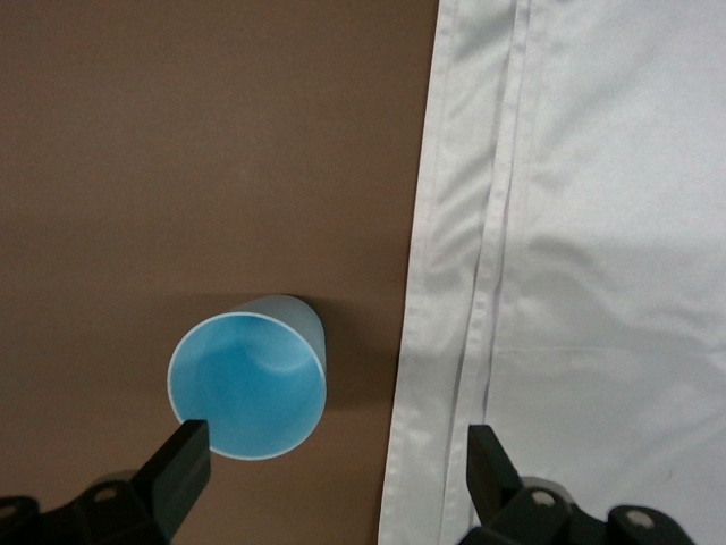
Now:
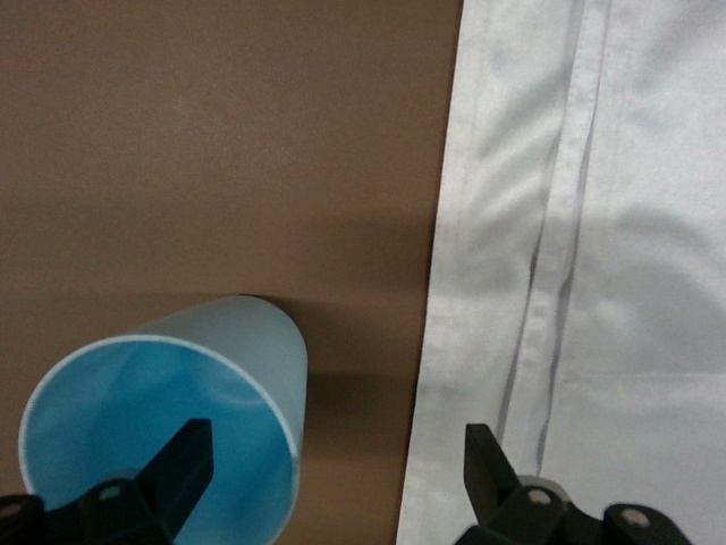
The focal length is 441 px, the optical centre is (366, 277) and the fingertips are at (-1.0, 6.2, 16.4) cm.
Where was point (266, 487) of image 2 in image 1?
[302, 413]
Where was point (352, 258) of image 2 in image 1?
[355, 269]
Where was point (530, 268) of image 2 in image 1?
[473, 276]
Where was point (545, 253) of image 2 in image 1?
[482, 266]
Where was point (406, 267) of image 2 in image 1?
[391, 274]
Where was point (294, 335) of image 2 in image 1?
[317, 321]
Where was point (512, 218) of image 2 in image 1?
[460, 243]
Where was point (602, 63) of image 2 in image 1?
[515, 145]
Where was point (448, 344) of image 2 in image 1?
[420, 328]
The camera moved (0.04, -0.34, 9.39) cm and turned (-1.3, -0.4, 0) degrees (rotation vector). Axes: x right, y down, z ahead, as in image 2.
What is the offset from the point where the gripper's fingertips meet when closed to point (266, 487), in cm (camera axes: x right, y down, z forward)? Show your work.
Same point in image 1: (302, 413)
Lens distortion: small
With the camera's turn undone = (302, 413) rotated by (1.3, 0.4, 0) degrees = (306, 402)
Disparity in y = 402 - 487 = -85 px
Pixels from centre = 402 - 277 = 125 px
Depth = (focal length × move down - pixels from centre × move ahead) / disparity = (441 × (-0.34) - 125 × 9.39) / (-85) = (-149.94 - 1173.75) / (-85) = -1323.69 / (-85) = 15.6 cm
Right of the camera = (x - centre x) × depth / focal length = (266 - 366) × 15.6 / 441 = -3.5 cm
Down from the camera = (y - centre y) × depth / focal length = (487 - 277) × 15.6 / 441 = 7.4 cm
From the fingertips = (right, down, depth) - fingertips = (-3.5, 7.4, 15.6) - (-1.0, 6.2, 16.4) = (-2.5, 1.2, -0.8) cm
Is that point where the fingertips would close? maybe
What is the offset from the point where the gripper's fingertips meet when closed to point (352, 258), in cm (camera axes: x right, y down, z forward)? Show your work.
Same point in image 1: (355, 269)
Lens distortion: small
With the camera's turn undone = (355, 269) rotated by (1.3, 0.4, 0) degrees = (358, 259)
Disparity in x = 358 - 352 = 6 px, too small to triangulate
Estimated depth ≈ 18.9 cm
Right of the camera = (x - centre x) × depth / focal length = (352 - 366) × 18.9 / 441 = -0.6 cm
Down from the camera = (y - centre y) × depth / focal length = (258 - 277) × 18.9 / 441 = -0.8 cm
From the fingertips = (right, down, depth) - fingertips = (-0.6, -0.8, 18.9) - (-1.0, 6.2, 16.4) = (0.4, -7.0, 2.5) cm
Is that point where the fingertips would close? no
